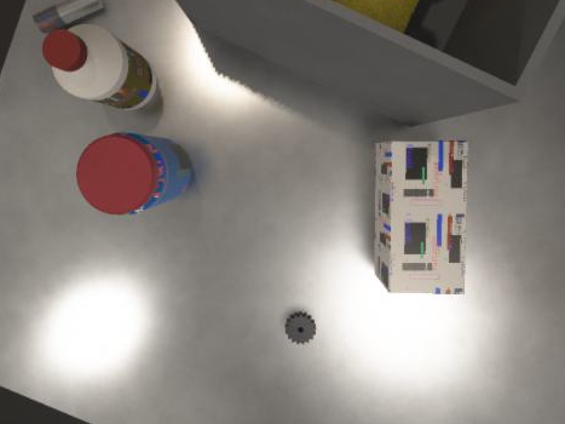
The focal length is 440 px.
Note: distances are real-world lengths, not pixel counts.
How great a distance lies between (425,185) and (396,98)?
87 millimetres

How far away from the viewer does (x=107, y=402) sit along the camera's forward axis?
51.3 centimetres

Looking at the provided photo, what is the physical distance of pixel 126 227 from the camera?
1.598 feet

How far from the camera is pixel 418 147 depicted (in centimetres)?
40.6

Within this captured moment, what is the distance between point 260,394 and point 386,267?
211 millimetres

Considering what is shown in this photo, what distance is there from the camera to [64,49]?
0.323 metres

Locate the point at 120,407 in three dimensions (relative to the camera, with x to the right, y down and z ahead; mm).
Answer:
(-186, 223, 513)

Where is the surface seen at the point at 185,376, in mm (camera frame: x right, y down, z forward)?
(-110, 185, 508)

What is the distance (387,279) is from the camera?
0.428m

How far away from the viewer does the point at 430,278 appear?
0.421 m

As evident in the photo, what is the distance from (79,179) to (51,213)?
0.557ft

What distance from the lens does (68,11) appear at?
1.439 ft

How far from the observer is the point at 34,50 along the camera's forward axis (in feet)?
1.519

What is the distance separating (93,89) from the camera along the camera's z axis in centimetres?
36.2

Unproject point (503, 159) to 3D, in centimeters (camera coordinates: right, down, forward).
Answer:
(23.5, -5.7, 47.6)
